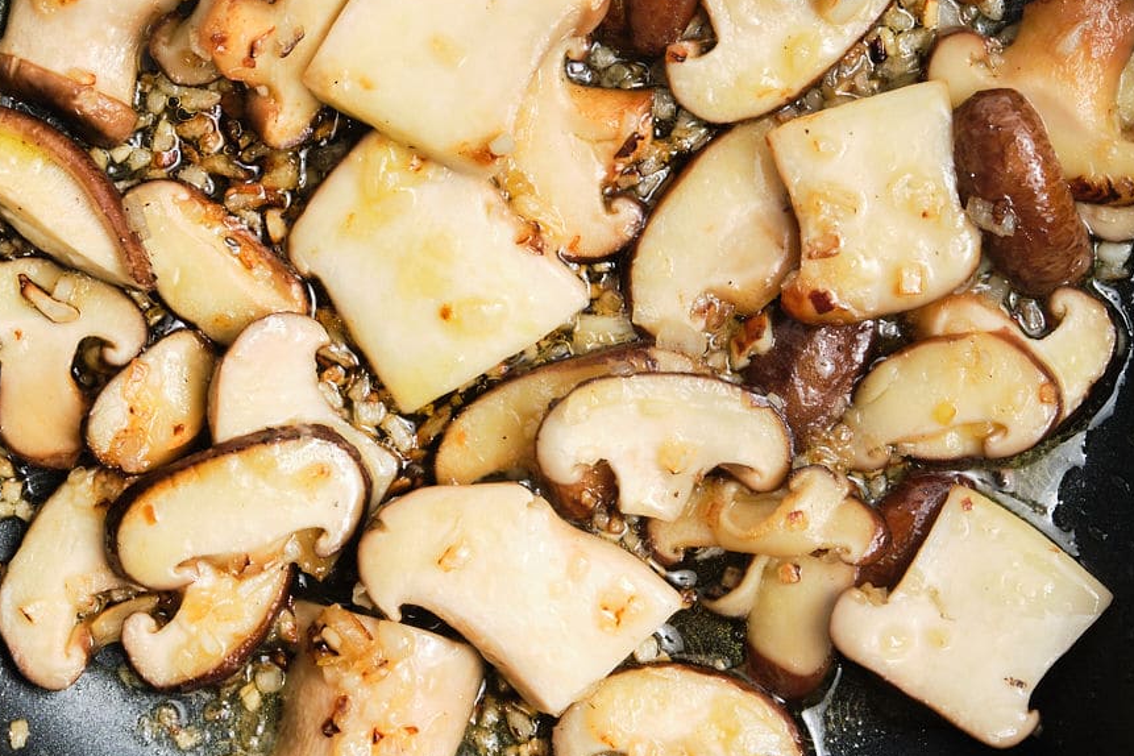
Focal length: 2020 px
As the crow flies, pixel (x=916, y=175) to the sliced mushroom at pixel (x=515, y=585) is 3.8 inches.
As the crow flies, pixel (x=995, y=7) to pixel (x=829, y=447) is 3.3 inches.
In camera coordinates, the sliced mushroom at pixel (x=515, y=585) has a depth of 13.3 inches.
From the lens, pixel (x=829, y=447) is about 13.7 inches away.
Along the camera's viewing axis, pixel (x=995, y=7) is 14.1 inches out.
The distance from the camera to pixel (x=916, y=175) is 13.5 inches.
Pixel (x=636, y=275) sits 13.7 inches from the camera.
